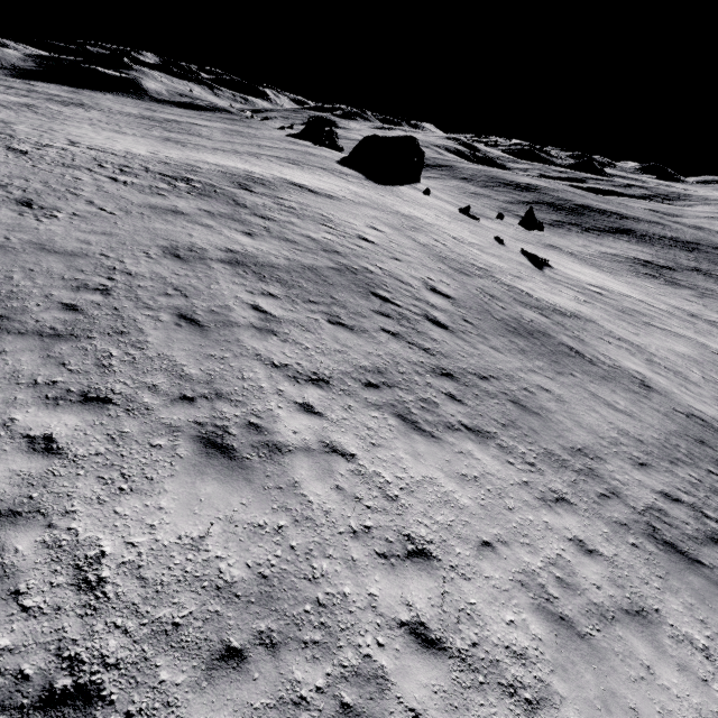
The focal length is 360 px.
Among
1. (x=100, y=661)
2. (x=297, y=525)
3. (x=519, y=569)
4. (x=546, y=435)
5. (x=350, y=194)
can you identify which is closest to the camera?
(x=100, y=661)

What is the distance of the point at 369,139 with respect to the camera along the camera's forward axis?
6297 centimetres

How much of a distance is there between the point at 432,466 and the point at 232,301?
6806 millimetres

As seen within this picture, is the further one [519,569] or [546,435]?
[546,435]

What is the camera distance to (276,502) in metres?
5.39

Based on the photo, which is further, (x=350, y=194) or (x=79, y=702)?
(x=350, y=194)

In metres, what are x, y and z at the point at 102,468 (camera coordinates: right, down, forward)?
(-3.66, 1.56, 5.12)

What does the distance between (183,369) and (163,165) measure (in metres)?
22.0

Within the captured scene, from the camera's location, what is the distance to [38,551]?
409 centimetres

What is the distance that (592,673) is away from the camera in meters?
4.95

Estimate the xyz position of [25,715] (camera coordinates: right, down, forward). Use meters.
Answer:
(-2.90, 3.09, 3.12)

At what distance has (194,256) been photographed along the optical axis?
460 inches

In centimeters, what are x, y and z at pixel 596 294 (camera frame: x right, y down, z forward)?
(1823, -496, 2758)

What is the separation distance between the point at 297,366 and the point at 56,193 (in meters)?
13.5

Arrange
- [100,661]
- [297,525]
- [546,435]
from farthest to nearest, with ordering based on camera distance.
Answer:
[546,435]
[297,525]
[100,661]

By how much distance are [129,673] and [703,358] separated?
93.2 ft

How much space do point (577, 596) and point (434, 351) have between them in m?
6.92

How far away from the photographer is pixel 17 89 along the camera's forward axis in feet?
235

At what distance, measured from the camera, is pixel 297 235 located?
54.3 ft

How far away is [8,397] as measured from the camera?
18.7 ft

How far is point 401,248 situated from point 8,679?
754 inches

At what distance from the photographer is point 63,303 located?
8.05 m

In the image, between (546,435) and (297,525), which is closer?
(297,525)
